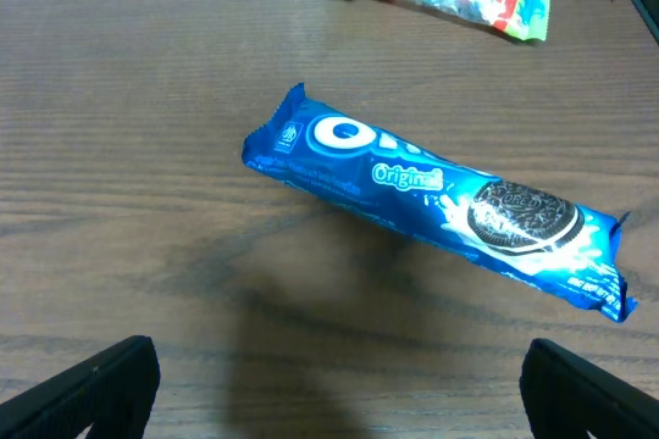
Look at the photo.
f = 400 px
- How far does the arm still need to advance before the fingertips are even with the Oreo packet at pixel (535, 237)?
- around 76 millimeters
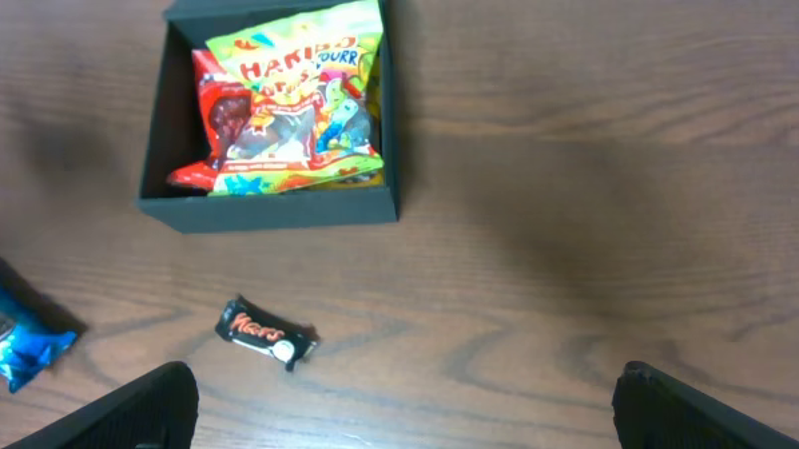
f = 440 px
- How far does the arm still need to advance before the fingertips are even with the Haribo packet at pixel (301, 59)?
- around 307 millimeters
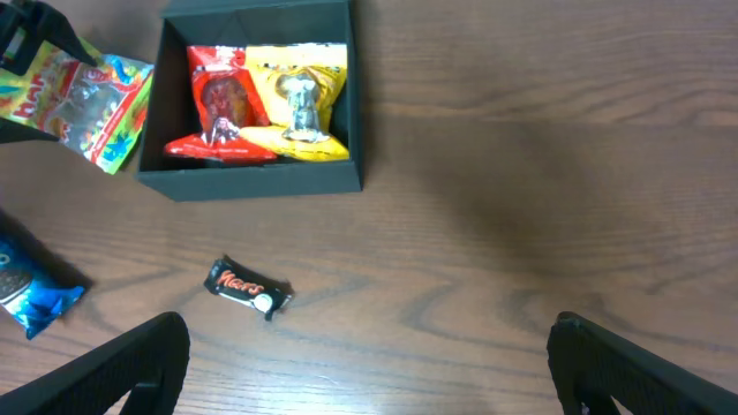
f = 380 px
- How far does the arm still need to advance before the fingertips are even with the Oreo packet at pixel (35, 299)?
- around 203 millimeters
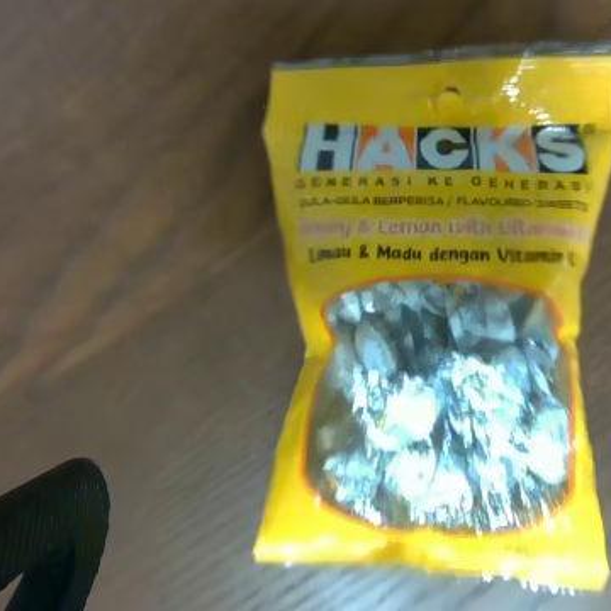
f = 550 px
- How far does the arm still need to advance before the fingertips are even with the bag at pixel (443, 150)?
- around 97 millimeters
